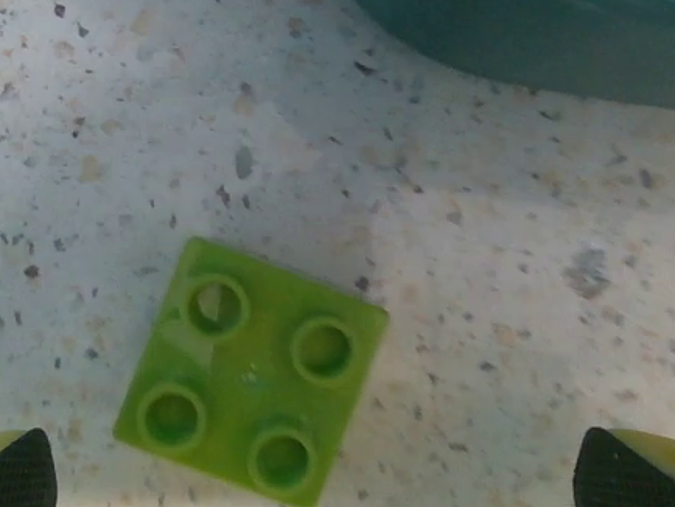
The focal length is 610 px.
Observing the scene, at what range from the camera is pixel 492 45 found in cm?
7.9

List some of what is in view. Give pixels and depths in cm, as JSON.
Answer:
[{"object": "light green square brick", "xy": [252, 370], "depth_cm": 8.6}]

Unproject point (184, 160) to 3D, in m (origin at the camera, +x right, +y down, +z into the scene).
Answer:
(-0.027, -0.016, 0.104)

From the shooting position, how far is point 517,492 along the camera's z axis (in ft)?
0.361

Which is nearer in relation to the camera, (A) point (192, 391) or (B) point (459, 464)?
(A) point (192, 391)

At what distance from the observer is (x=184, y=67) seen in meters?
0.103

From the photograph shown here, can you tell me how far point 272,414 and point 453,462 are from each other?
40 mm

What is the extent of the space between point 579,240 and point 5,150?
0.101 metres

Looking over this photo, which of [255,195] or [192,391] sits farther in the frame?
[255,195]

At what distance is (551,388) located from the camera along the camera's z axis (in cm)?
11.0

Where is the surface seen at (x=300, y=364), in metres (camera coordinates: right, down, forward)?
(-0.005, 0.015, 0.083)

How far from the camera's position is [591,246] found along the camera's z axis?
0.360 feet

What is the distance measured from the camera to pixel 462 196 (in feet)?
0.353

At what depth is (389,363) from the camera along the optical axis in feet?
0.353

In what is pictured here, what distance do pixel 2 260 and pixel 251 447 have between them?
0.181ft

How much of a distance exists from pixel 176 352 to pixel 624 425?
80mm

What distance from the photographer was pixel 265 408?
3.39 inches
